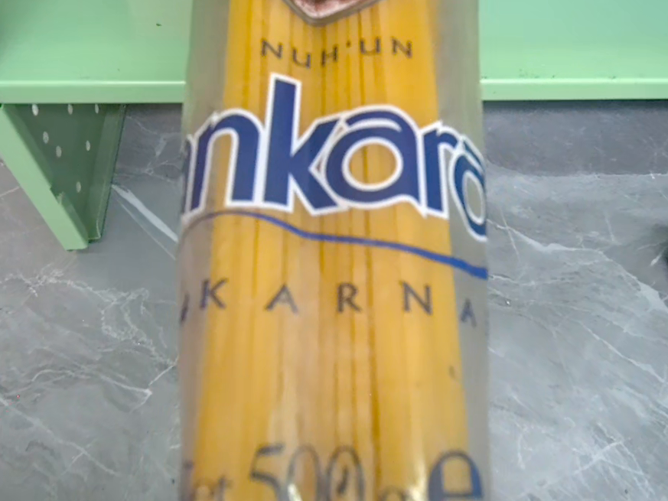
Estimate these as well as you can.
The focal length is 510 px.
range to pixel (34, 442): 25.2 centimetres
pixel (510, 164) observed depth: 35.4 centimetres
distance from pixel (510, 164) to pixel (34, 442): 31.8 centimetres
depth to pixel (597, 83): 21.3 centimetres
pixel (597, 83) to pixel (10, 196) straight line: 32.8 centimetres
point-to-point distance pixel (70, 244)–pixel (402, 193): 26.0 centimetres
